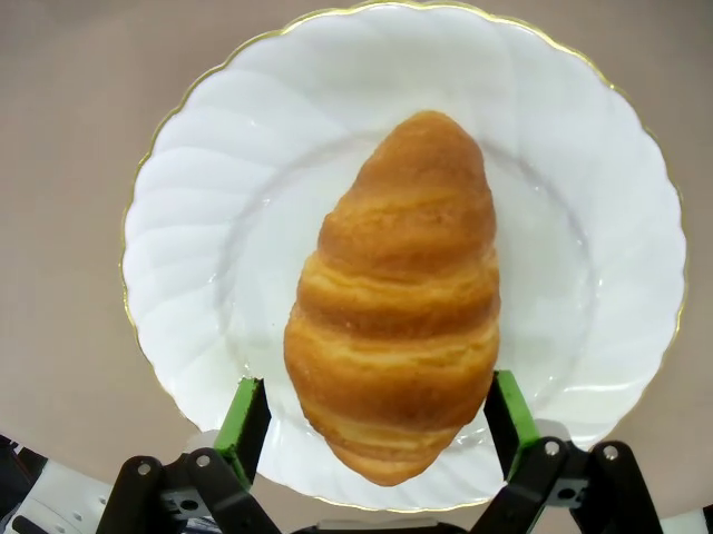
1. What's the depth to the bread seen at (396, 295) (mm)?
Estimated at 104 millimetres.
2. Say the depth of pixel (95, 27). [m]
Its depth is about 0.111 metres.
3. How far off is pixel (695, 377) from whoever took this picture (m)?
I'd estimate 0.152 metres.
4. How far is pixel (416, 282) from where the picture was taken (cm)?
About 10.3 centimetres.
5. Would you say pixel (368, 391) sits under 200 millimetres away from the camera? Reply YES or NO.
YES
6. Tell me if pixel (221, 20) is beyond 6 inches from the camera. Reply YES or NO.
NO
